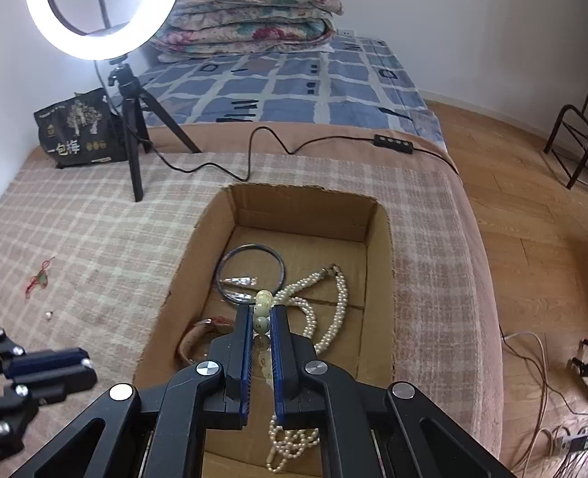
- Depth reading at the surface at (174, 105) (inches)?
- 23.3 inches
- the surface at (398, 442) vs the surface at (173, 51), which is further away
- the surface at (173, 51)
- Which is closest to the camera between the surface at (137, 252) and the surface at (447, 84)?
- the surface at (137, 252)
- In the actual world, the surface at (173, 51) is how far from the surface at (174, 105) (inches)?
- 20.4 inches
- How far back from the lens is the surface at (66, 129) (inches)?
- 15.0 inches
